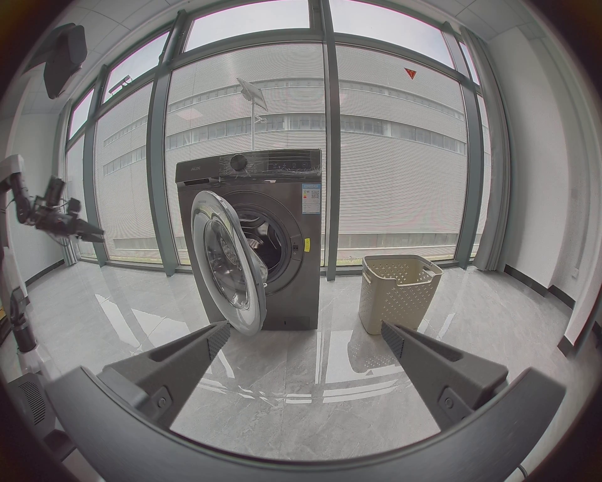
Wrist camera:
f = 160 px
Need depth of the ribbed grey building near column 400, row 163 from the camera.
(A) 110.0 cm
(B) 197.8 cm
(A) 110.0 cm
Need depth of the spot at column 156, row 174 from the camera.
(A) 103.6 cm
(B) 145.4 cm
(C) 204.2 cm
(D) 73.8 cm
(A) 103.6 cm
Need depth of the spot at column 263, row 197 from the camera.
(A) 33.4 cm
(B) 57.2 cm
(B) 57.2 cm
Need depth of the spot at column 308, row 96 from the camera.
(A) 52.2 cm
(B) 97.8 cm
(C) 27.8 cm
(B) 97.8 cm
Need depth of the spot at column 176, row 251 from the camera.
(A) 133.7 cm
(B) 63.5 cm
(A) 133.7 cm
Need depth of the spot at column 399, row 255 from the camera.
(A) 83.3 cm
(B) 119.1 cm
(A) 83.3 cm
